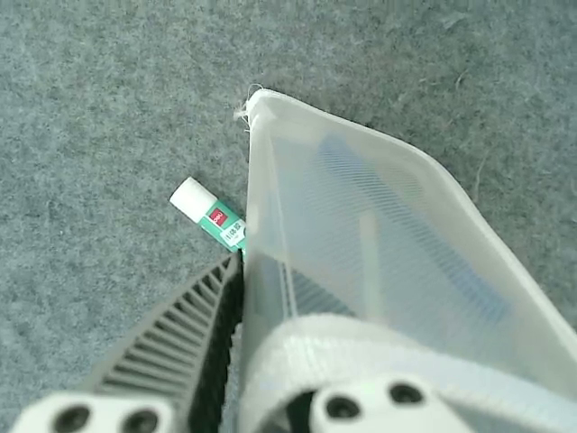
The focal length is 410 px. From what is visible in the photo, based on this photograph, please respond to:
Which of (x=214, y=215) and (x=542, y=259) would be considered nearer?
(x=214, y=215)

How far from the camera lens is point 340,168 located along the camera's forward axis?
233 millimetres

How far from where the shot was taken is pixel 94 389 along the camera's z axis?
78 millimetres

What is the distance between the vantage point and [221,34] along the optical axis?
0.249 m

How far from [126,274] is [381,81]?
0.202 metres

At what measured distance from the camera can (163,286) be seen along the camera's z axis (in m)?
0.255

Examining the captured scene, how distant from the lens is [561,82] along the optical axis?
27.7 cm

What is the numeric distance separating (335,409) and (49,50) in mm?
258

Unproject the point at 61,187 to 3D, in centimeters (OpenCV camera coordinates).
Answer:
(-13.5, -1.8, 24.5)

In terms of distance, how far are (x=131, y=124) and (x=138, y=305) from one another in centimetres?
11.1

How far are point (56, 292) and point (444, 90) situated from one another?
276 mm

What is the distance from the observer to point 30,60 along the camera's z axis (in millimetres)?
237

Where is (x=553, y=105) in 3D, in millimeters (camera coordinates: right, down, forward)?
(181, -76, 278)

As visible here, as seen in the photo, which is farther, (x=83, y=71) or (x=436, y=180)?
(x=436, y=180)

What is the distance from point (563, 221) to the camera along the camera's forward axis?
0.285 meters

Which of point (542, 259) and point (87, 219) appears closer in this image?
point (87, 219)

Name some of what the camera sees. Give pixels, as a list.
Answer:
- translucent mesh pouch (379, 244)

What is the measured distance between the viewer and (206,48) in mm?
248
